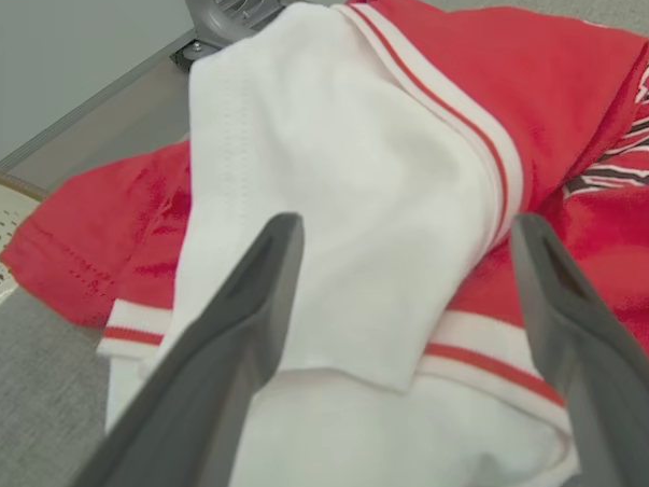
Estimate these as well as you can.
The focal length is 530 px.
What's the z-distance of point (515, 415) from the camera?
[1] 64 mm
[2] 117 mm

2

Depth to the garment near (455, 262), please.
[1] 229 mm
[2] 125 mm

2

Of the two, point (536, 77) and point (450, 176), which is closest to the camera?
[1] point (536, 77)
[2] point (450, 176)

2

is point (533, 188) further away than 80 mm from cam
[1] No
[2] Yes

2

How far from the camera would you say point (155, 338) is?
[1] 49 mm
[2] 164 mm
[3] 74 mm
[4] 110 mm

2

What's the distance from my viewpoint to point (209, 176)?
[1] 598 mm
[2] 164 mm
[3] 1145 mm
[4] 313 mm

2

I'd like to know the distance between the garment near (455, 262) and point (209, 176).
[1] 80 mm
[2] 45 mm

1

Camera distance of point (644, 295)?
[1] 120 mm
[2] 26 mm
[3] 56 mm

1

